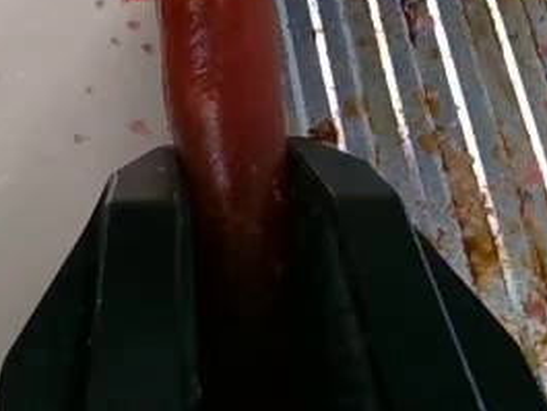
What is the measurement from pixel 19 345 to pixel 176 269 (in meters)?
0.014

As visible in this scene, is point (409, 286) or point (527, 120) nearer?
point (409, 286)

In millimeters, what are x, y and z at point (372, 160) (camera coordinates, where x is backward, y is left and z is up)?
(-166, -20, 10)

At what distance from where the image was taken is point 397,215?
77mm

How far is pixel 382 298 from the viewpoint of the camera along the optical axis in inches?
2.66

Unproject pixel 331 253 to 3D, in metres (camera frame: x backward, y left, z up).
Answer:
(-0.073, -0.005, -0.004)

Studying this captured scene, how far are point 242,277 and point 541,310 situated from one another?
0.305 ft

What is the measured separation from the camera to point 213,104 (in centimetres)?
8.8

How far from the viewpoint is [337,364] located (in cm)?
6.9

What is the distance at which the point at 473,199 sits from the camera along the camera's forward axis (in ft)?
0.542

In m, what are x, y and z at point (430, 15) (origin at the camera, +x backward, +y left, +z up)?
(-0.175, -0.034, 0.041)

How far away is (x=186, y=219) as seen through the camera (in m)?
0.078

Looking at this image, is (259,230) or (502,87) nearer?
(259,230)

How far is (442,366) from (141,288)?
2.4cm

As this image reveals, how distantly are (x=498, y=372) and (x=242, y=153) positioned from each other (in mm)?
34

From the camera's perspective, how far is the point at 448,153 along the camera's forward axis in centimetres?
16.8

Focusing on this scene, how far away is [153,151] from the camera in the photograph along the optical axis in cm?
9.3

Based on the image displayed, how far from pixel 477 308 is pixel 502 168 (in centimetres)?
10.1

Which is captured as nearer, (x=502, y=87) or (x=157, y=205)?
(x=157, y=205)

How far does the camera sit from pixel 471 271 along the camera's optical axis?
16.1 centimetres
